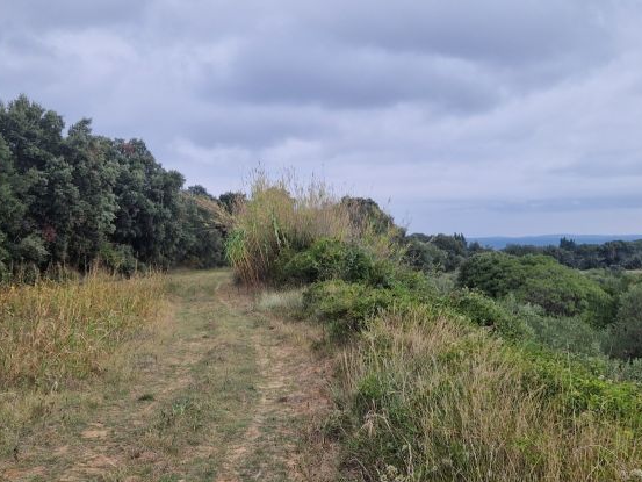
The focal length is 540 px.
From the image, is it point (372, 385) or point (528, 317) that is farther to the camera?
point (528, 317)

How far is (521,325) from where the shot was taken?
24.0 ft

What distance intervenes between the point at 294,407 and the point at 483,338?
2.02m

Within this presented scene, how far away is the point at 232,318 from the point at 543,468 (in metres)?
7.71

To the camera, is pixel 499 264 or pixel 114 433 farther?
pixel 499 264

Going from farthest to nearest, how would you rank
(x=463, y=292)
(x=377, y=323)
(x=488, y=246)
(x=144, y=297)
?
(x=488, y=246)
(x=144, y=297)
(x=463, y=292)
(x=377, y=323)

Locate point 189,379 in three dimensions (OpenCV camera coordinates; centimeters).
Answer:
(-138, 146, 578)

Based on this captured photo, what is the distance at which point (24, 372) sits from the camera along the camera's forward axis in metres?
5.26

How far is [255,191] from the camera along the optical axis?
14560mm

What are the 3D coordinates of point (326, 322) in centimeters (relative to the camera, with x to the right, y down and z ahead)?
(9, 120, 803)

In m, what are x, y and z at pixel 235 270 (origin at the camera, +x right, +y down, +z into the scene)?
(-2.30, 0.79, 14.72)

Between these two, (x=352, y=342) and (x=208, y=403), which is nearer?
(x=208, y=403)

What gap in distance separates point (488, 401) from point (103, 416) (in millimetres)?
3108

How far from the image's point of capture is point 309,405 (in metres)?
4.86

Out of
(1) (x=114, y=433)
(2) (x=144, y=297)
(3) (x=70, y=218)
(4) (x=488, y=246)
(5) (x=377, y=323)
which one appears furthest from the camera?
(4) (x=488, y=246)

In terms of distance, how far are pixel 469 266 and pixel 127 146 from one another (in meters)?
17.3

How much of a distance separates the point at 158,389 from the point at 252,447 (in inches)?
72.3

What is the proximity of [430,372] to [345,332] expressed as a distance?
109 inches

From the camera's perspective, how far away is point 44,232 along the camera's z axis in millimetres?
18624

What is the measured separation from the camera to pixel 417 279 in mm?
10543

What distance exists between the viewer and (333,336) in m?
7.05

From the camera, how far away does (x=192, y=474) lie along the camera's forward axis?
3425 mm

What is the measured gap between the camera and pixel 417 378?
4180 millimetres
